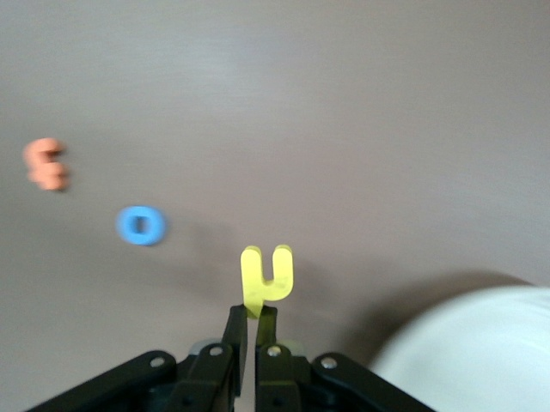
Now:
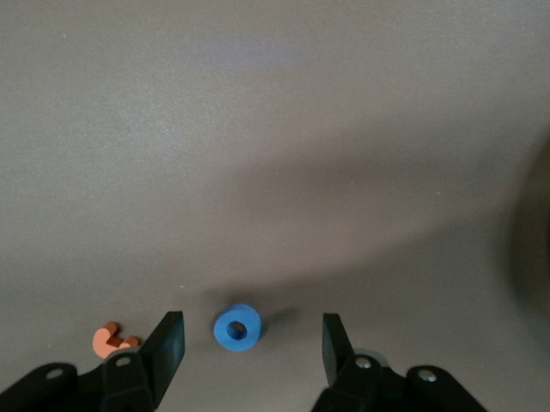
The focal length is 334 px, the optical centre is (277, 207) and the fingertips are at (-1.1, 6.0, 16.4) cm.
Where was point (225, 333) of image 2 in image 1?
[126, 220]
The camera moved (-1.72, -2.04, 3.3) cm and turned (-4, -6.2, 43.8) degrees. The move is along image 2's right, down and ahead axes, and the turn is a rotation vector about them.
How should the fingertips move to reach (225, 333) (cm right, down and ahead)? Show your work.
Match in image 1: (126, 220)
Lens distortion: small
With the camera's turn undone = (126, 220) rotated by (4, 6.2, -43.8) degrees = (205, 282)
Parallax in y = 282 − 333 = -51 px
Pixels from centre = 282 − 207 = 75 px
Depth = (focal length × move down − pixels from centre × move ahead) ÷ parallax = (334 × (-2.04) − 75 × 3.3) ÷ (-51) = (-681.36 − 247.5) ÷ (-51) = -928.86 ÷ (-51) = 18.2 cm
Right of the camera = (x − centre x) × depth ÷ focal length = (225 − 277) × 18.2 ÷ 334 = -2.8 cm
Down from the camera = (y − centre y) × depth ÷ focal length = (333 − 207) × 18.2 ÷ 334 = 6.9 cm
From the fingertips = (right, down, depth) − fingertips = (-2.8, 6.9, 18.2) − (-1.1, 6.0, 16.4) = (-1.7, 0.9, 1.8) cm
Is that point where the fingertips would close? no
